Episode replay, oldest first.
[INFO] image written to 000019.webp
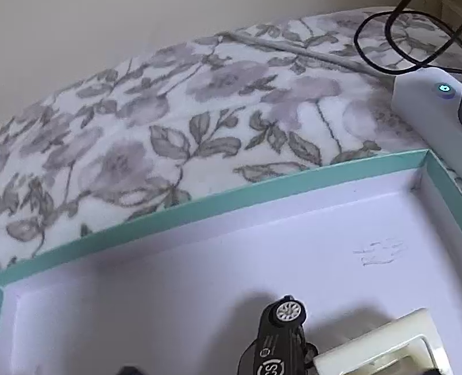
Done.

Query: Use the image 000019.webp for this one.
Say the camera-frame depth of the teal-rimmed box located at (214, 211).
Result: approximately 7.6 inches
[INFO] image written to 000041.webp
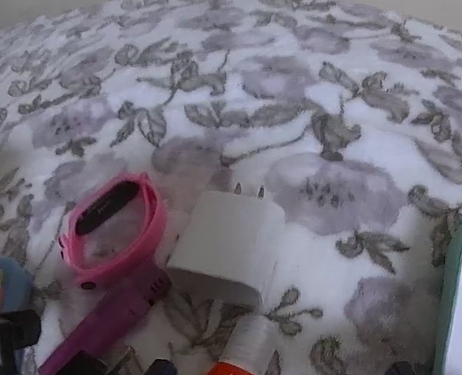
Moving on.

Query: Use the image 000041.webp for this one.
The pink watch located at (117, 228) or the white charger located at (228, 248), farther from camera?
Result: the pink watch
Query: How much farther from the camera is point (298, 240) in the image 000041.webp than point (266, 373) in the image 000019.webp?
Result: 2.3 inches
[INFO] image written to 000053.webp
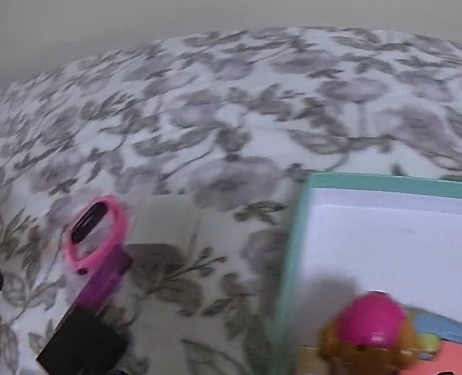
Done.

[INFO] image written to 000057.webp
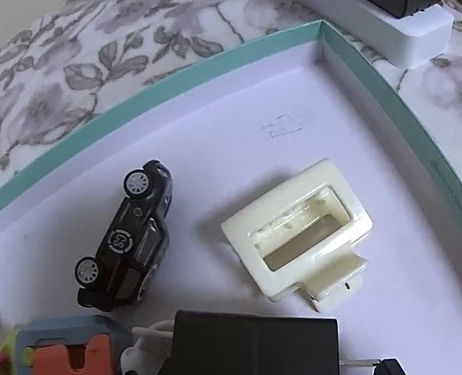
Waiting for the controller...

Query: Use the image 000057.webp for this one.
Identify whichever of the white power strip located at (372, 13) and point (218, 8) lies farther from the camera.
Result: point (218, 8)
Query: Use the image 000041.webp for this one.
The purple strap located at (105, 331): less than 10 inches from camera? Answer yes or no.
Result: yes
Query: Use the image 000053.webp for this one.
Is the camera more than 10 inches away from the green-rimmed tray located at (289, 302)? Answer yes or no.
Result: no
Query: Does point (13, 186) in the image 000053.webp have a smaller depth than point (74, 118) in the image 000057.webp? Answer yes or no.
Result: no
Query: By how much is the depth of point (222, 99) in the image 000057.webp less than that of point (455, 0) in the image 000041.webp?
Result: 3.9 inches
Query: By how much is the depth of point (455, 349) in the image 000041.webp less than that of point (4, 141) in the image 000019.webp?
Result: 11.3 inches
